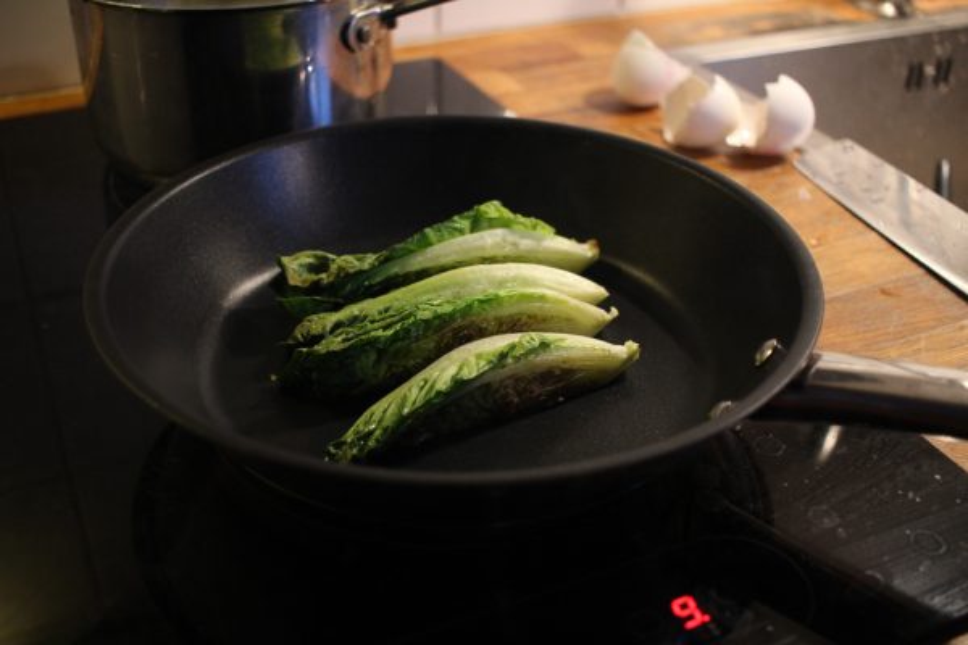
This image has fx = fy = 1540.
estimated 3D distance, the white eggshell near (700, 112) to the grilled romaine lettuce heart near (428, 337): 260 millimetres
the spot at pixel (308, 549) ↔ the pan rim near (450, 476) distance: 88 millimetres
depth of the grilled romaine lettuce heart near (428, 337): 620 millimetres
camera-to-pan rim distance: 500 millimetres
